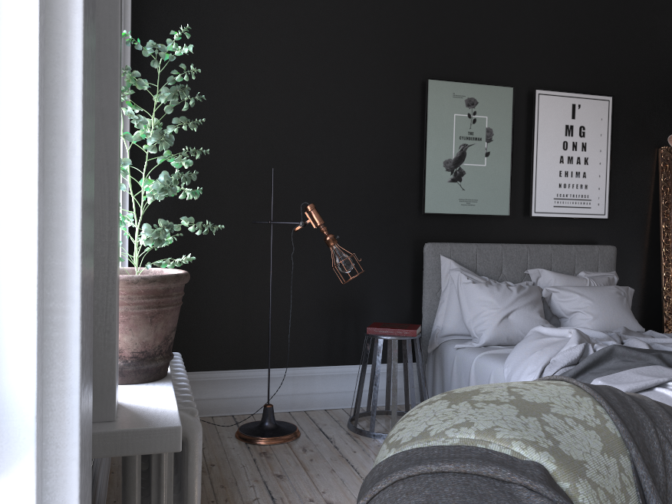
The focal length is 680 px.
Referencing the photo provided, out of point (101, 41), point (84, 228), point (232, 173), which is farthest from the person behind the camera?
point (232, 173)

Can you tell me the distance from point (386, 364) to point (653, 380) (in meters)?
2.45

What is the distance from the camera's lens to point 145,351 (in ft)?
6.95

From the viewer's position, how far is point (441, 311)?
5.18m

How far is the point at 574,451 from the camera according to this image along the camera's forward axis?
1013 millimetres

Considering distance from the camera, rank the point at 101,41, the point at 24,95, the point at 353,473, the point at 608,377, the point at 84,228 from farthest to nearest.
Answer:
the point at 353,473 → the point at 608,377 → the point at 101,41 → the point at 84,228 → the point at 24,95

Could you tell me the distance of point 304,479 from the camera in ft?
12.5

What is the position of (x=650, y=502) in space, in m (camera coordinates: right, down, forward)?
(0.50, 0.40, 1.06)

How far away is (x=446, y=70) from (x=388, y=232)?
4.53ft

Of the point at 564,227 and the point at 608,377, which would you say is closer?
the point at 608,377

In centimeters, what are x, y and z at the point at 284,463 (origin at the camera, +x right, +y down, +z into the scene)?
(-30, 125, 404)

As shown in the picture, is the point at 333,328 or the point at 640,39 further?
the point at 640,39

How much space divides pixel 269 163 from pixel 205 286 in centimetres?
102

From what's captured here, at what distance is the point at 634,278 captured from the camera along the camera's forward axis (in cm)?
601

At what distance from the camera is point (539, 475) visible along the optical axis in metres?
0.88

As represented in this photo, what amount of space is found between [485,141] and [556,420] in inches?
183

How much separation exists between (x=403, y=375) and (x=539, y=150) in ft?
7.16

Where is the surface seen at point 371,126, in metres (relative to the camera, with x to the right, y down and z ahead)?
(0.28, -0.98, 5.27)

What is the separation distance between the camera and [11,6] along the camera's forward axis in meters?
0.57

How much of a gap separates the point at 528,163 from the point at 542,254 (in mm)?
773

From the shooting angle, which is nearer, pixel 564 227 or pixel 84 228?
pixel 84 228

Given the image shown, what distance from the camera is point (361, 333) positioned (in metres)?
5.33

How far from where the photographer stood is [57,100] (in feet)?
2.08
